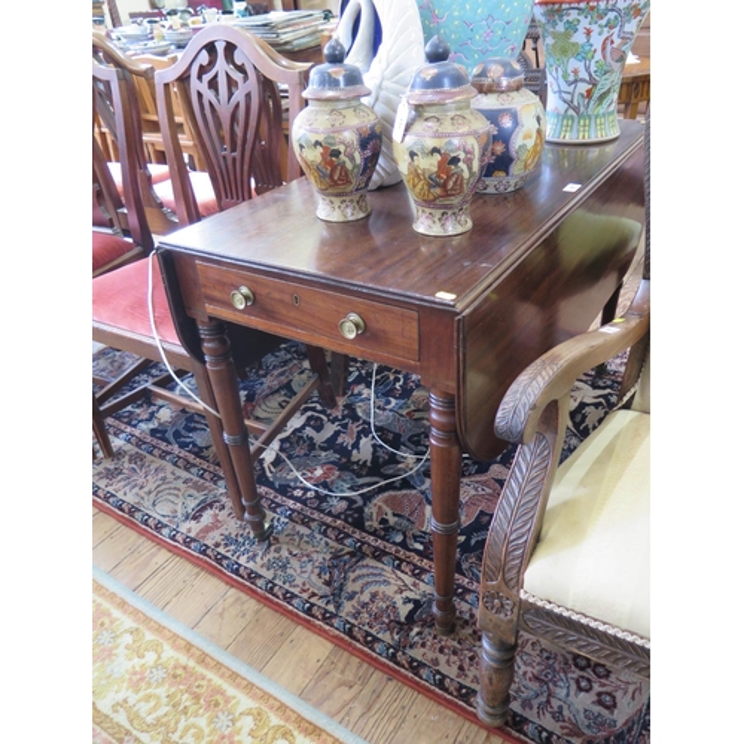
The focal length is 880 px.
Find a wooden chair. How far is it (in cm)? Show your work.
Location: (572, 509)
Edge pixels: (500, 723), (648, 125)
Size in pixels = √((648 - 500)² + (723 - 125)²) = 616 px
Actual size ≈ 95.1 cm
Distance from the camera = focal length × actual size / size in pixels = 880 × 95.1 / 616 = 135.9 cm
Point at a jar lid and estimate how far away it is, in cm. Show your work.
Location: (335, 76)
Edge pixels: (328, 98), (344, 46)
Size in pixels = √((344 - 328)² + (98 - 46)²) = 54 px
Actual size ≈ 9.3 cm
Distance from the camera = focal length × actual size / size in pixels = 880 × 9.3 / 54 = 151.6 cm
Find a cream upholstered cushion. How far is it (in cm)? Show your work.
Location: (601, 527)
Edge pixels: (589, 616), (616, 411)
Size in pixels = √((616 - 589)² + (616 - 411)²) = 207 px
Actual size ≈ 31.6 cm
Distance from the camera = focal length × actual size / size in pixels = 880 × 31.6 / 207 = 134.3 cm
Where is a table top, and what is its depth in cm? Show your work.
Location: (393, 232)
Edge pixels: (165, 246), (639, 143)
Size in pixels = √((639 - 165)² + (246 - 143)²) = 485 px
Actual size ≈ 85.4 cm
Distance from the camera = focal length × actual size / size in pixels = 880 × 85.4 / 485 = 155.0 cm
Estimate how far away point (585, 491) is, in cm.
140.2
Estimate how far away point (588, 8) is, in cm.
175.3
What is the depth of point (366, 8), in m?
1.634
